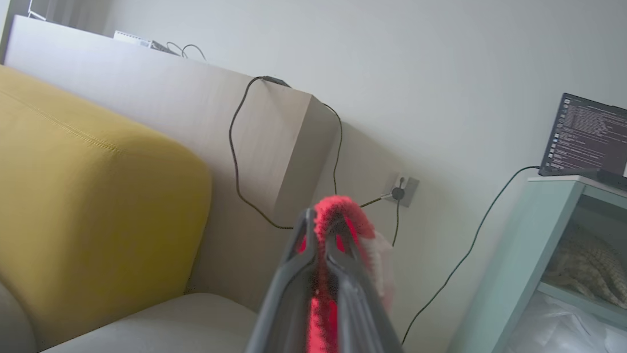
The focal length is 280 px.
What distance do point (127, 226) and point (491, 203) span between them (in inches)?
36.59

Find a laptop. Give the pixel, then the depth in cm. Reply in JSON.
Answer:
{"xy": [618, 149], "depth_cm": 71.4}

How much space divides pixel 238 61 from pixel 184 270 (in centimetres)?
80.7

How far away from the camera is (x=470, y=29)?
32.73 inches

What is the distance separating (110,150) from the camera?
50.6 cm

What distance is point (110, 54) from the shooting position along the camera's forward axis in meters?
0.942

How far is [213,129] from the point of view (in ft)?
2.496

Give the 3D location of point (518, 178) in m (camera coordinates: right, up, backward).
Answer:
(0.606, -0.005, -0.807)

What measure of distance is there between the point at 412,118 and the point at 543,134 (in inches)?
14.75

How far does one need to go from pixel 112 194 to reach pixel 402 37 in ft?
2.953

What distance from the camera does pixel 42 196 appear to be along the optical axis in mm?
522

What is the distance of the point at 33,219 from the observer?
52.5cm

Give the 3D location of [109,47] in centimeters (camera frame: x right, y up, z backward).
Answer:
(-71.4, 44.9, -94.7)

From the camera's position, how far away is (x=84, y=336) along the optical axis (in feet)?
1.452

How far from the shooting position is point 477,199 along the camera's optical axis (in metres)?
0.832

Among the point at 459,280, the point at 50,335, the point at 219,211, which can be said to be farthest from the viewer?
the point at 459,280

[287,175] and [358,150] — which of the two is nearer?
[287,175]

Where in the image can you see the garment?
(335, 210)

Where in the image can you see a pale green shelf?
(554,249)

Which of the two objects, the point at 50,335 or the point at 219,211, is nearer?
the point at 50,335
